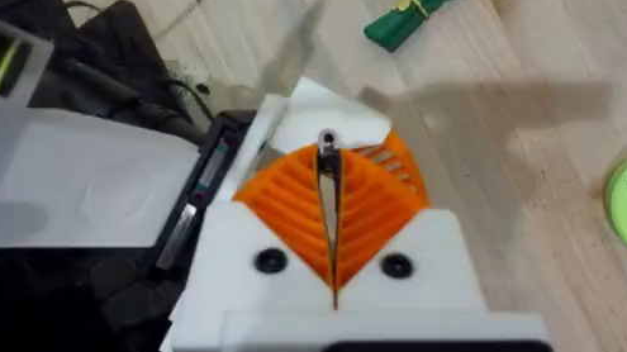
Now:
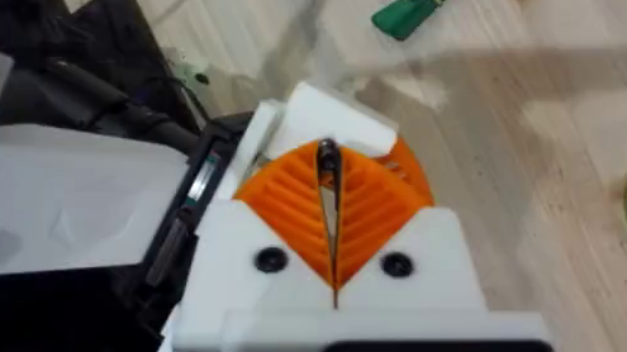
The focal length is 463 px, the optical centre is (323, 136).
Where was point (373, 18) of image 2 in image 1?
[365, 30]
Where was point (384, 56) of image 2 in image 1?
[376, 66]
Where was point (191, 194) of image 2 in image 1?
[202, 180]
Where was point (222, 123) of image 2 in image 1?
[230, 115]
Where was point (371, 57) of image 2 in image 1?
[364, 68]
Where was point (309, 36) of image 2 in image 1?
[306, 47]
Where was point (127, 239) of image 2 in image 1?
[142, 221]
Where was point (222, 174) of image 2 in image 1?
[231, 159]
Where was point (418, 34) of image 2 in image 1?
[408, 44]
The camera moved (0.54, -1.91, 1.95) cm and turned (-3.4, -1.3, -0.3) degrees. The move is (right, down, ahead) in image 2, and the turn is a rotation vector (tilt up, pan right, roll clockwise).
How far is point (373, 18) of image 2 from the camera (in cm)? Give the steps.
Same point in image 1: (365, 30)
Lens distortion: small
With the camera's turn undone = (365, 30) rotated by (3.4, 1.3, 0.3) degrees = (377, 1)
Shift in y = 1 − 18 = -17 px
Pixels from centre = 1 − 136 = -135 px
Depth = (focal length × move down − pixels from centre × move ahead) / shift = (463 × (-1.91) − (-135) × 1.95) / (-17) = (-884.33 − (-263.25)) / (-17) = -621.08 / (-17) = 36.5 cm
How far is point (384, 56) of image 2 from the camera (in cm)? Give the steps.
Same point in image 1: (376, 66)
Lens distortion: small
With the camera's turn undone = (376, 66) rotated by (3.4, 1.3, 0.3) degrees = (388, 38)
Shift in y = 38 − 56 = -18 px
Pixels from centre = 38 − 136 = -98 px
Depth = (focal length × move down − pixels from centre × move ahead) / shift = (463 × (-1.91) − (-98) × 1.95) / (-18) = (-884.33 − (-191.1)) / (-18) = -693.23 / (-18) = 38.5 cm
